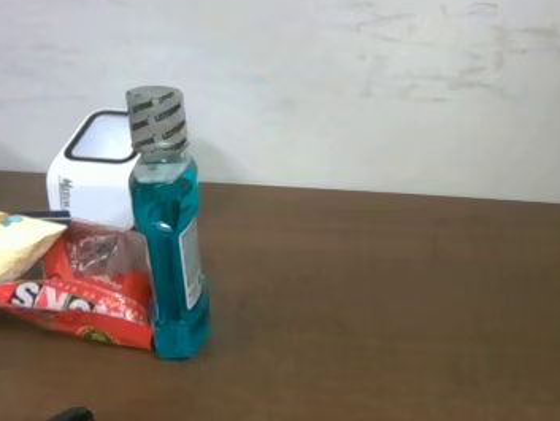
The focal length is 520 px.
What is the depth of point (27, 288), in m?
0.34
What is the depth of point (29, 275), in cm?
40.4
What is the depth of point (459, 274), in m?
0.48
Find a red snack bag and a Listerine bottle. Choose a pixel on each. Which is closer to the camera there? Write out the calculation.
Red snack bag: pixel (88, 302), depth ≈ 34.7 cm
Listerine bottle: pixel (165, 180), depth ≈ 29.7 cm
Depths: 29.7 < 34.7
Closer to the camera: Listerine bottle
